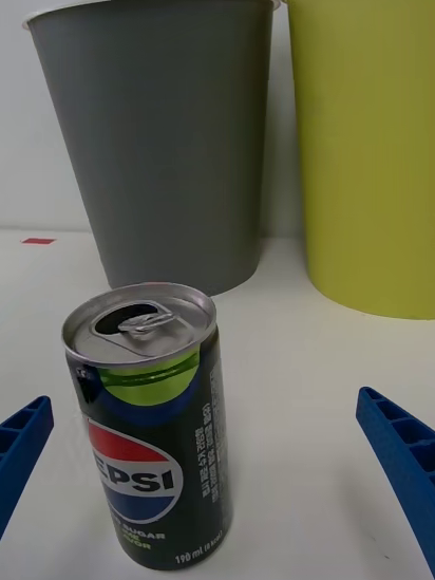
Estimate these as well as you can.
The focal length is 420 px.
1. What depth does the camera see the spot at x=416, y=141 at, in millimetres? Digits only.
256
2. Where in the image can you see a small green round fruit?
Not in the image.
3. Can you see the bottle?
Nope.
